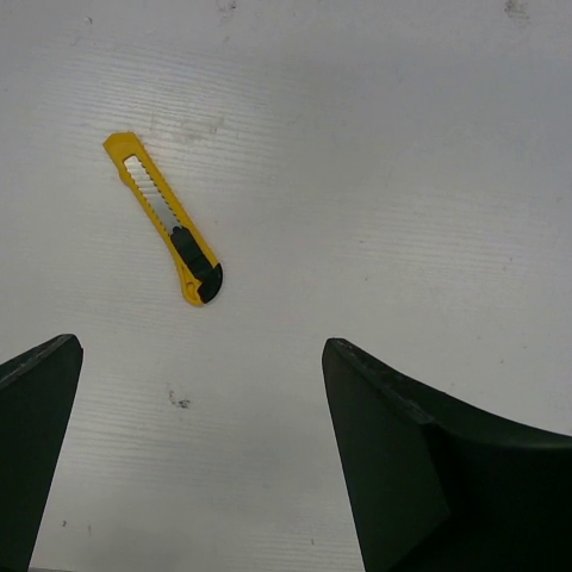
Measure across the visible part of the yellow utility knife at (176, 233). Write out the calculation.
True size ≈ 12.5 cm
Edge pixels: (123, 134), (211, 299)
Size in pixels = √((211 - 123)² + (299 - 134)²) = 187 px
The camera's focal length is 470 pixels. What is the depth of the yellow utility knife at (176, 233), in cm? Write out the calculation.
Depth = focal length × true size / size in pixels = 470 × 12.5 / 187 = 31.4 cm
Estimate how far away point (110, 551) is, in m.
0.341
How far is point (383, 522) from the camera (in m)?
0.098
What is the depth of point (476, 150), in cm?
32.0
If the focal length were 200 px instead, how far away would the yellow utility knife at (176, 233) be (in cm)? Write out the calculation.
Depth = focal length × true size / size in pixels = 200 × 12.5 / 187 = 13.4 cm
